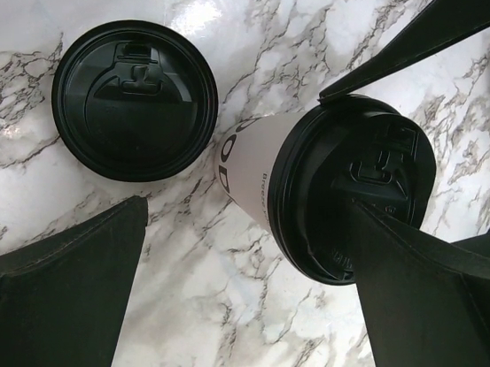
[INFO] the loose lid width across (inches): 4
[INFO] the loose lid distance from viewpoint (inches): 8
